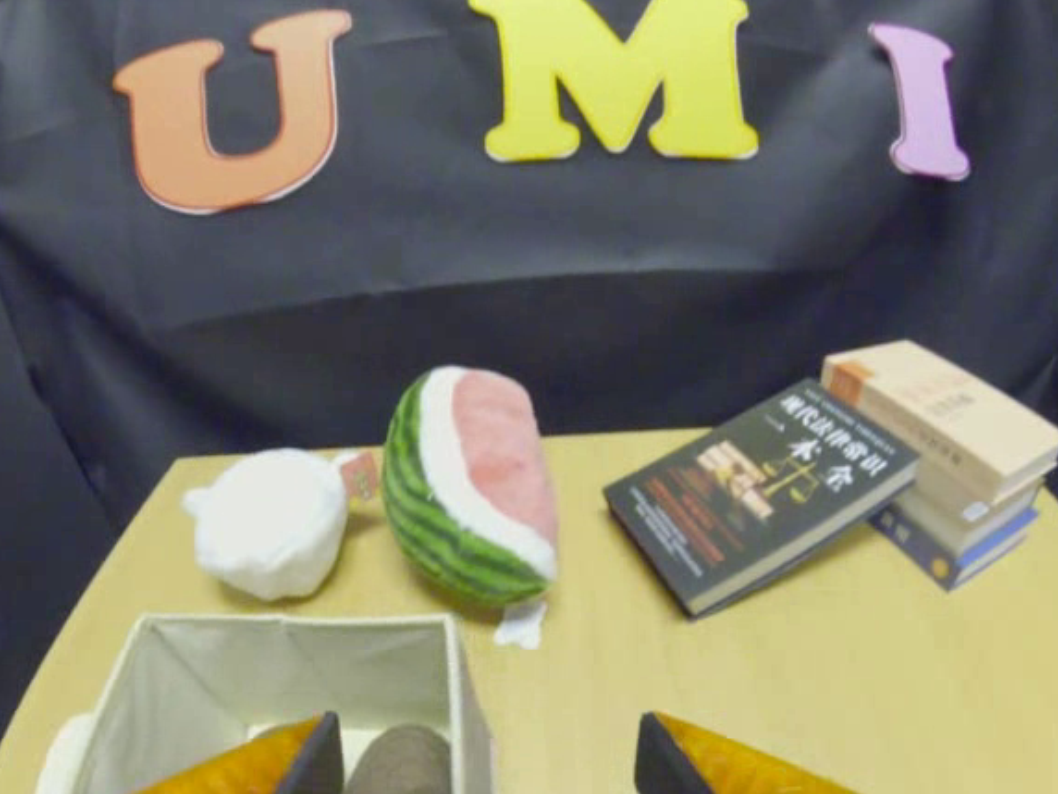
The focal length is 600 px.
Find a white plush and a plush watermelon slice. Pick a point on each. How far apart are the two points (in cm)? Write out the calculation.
White plush: at (272, 509), depth ≈ 47.0 cm
Plush watermelon slice: at (468, 491), depth ≈ 45.3 cm
Gap across the image ≈ 16.7 cm
Depth gap = 47.0 − 45.3 = 1.7 cm
Total distance = √(gap across the image² + depth gap²) = √(16.7² + 1.7²) = 16.8 cm
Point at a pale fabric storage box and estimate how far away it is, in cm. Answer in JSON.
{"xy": [222, 676], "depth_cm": 33.2}
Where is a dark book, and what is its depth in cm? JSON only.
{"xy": [798, 469], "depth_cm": 50.1}
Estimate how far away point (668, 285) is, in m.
0.715
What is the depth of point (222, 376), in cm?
74.9
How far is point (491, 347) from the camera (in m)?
0.751
